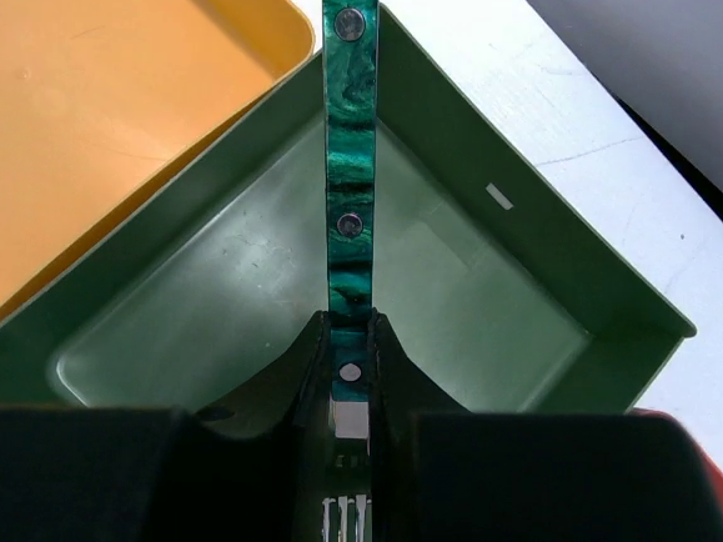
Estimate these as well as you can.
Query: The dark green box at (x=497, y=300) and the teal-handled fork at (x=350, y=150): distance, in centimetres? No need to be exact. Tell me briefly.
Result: About 16 centimetres.
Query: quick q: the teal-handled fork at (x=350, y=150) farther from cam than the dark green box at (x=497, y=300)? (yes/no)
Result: no
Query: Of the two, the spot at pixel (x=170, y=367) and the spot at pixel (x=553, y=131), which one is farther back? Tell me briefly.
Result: the spot at pixel (x=553, y=131)
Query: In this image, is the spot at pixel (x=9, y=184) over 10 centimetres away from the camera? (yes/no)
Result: yes
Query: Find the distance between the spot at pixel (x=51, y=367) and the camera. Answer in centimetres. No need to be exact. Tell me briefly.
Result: About 21 centimetres.
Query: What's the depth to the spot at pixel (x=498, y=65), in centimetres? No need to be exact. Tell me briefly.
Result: Estimated at 27 centimetres.
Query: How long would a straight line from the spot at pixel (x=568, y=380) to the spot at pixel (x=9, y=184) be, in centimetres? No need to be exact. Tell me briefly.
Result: Approximately 27 centimetres.
